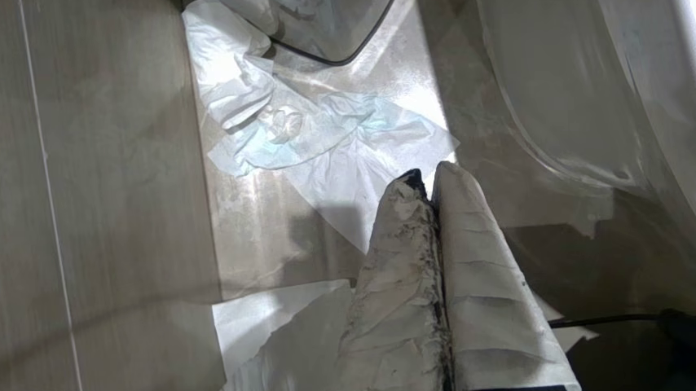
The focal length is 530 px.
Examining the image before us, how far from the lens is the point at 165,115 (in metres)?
0.553

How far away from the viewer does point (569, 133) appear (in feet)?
1.802

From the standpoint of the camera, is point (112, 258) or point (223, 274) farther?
point (223, 274)

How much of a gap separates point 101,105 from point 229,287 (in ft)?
0.872

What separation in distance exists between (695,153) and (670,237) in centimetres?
44.5

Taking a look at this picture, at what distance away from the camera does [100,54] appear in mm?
452

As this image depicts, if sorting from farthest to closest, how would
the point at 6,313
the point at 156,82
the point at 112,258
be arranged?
1. the point at 156,82
2. the point at 112,258
3. the point at 6,313

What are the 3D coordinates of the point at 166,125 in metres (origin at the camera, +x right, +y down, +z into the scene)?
(-0.184, -0.071, 0.554)

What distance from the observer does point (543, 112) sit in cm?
57.2

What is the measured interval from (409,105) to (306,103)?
12.1cm

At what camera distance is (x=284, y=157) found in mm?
621

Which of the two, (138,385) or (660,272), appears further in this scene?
(660,272)

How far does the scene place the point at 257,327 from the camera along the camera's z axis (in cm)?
60.0

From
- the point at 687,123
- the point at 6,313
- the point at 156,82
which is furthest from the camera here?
the point at 156,82

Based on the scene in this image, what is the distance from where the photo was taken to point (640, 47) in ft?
0.737

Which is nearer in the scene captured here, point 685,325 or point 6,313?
point 6,313

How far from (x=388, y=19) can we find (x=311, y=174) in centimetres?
20.4

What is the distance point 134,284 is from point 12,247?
0.135 meters

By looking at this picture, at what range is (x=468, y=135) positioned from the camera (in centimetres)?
61.6

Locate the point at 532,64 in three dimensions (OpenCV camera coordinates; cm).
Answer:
(19.2, -13.5, 54.0)

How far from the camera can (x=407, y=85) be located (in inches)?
24.58

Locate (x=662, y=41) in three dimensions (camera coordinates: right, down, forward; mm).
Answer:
(128, -63, 209)

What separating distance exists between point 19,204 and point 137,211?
0.140 m
